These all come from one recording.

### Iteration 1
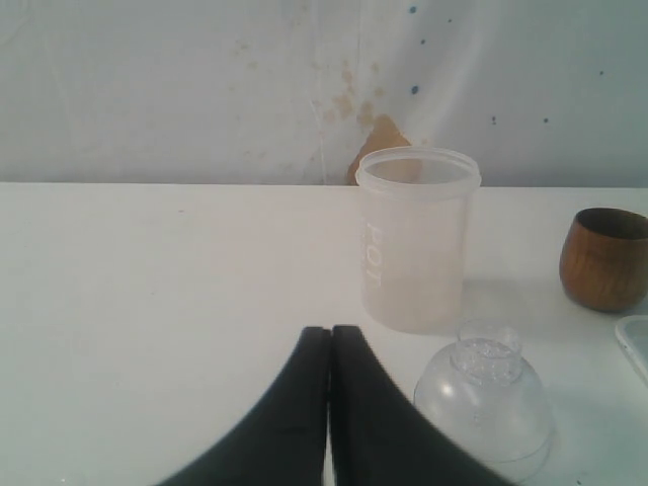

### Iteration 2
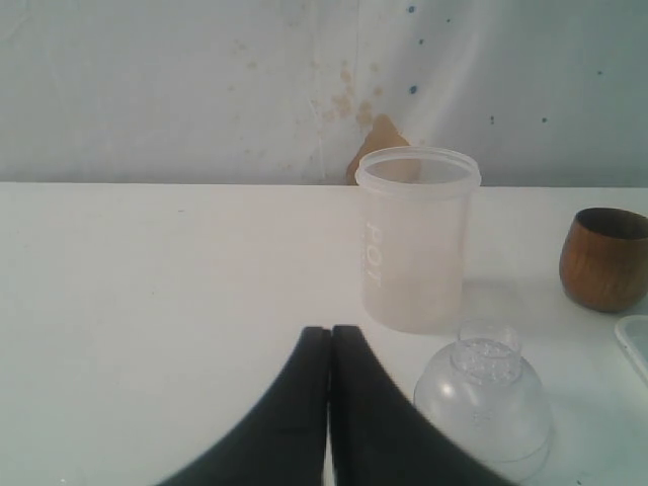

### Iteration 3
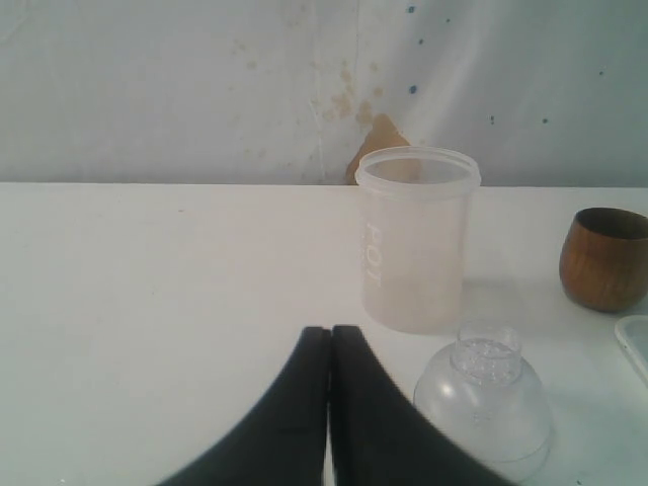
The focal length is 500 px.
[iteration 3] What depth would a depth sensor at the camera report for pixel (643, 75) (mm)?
637
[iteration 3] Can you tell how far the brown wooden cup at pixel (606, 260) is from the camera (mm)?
406
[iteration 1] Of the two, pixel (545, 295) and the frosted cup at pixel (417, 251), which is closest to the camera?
frosted cup at pixel (417, 251)
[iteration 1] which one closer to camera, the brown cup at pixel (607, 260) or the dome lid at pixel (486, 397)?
dome lid
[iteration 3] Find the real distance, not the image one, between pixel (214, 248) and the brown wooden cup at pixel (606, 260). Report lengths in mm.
378
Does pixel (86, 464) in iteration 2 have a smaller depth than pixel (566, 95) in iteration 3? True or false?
True
